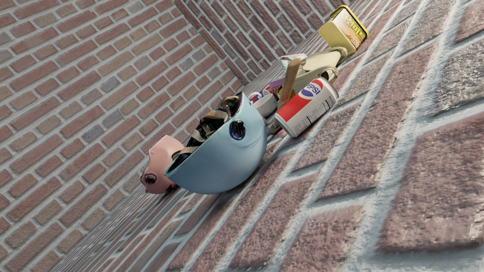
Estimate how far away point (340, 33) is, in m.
1.046
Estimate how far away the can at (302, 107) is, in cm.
75.4
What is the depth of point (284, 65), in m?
1.174
